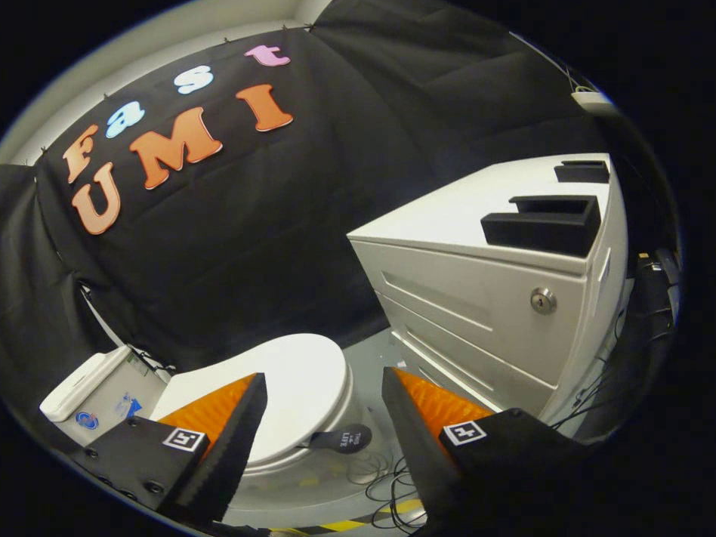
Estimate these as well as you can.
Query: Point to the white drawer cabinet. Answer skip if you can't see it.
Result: (482, 298)
